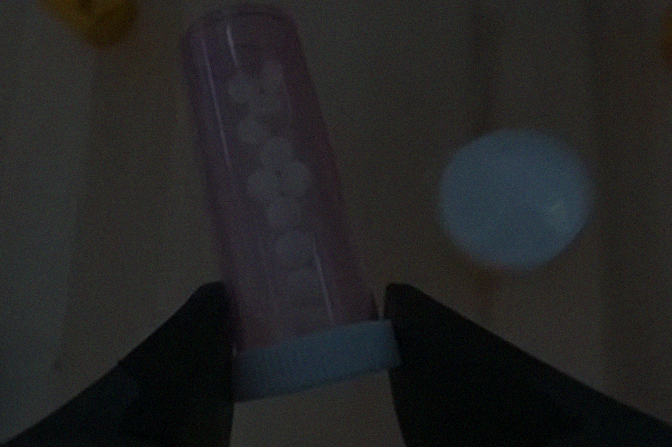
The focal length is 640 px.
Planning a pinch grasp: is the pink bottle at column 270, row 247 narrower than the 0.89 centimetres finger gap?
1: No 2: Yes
1
